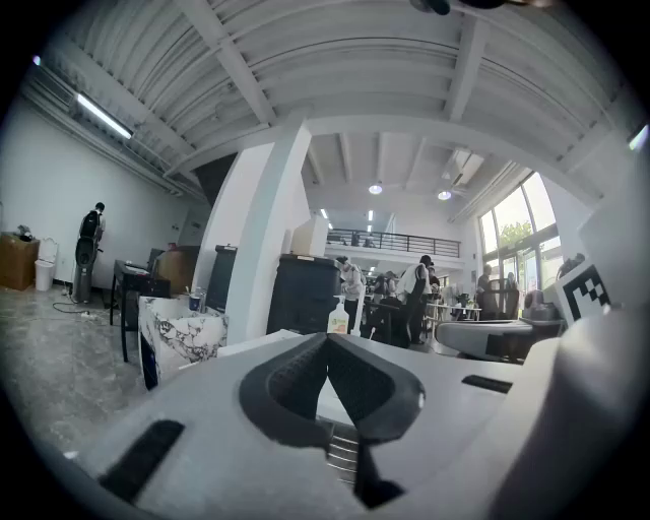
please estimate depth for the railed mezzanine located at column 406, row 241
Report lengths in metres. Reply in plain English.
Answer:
The distance from the camera to the railed mezzanine located at column 406, row 241 comes out to 6.17 m.
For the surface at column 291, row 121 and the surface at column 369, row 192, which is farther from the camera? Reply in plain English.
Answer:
Ranking the surface at column 291, row 121 and the surface at column 369, row 192 by depth, the farther comes out as the surface at column 369, row 192.
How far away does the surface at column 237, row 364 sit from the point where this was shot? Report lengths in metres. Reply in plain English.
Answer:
The surface at column 237, row 364 lies at roughly 0.06 m from the camera.
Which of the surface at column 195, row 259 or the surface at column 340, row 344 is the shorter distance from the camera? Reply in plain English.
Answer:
Out of the surface at column 195, row 259 and the surface at column 340, row 344, closest to the camera is the surface at column 340, row 344.
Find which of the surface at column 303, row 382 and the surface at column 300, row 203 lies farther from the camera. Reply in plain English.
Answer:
Ranking the surface at column 303, row 382 and the surface at column 300, row 203 by depth, the farther comes out as the surface at column 300, row 203.
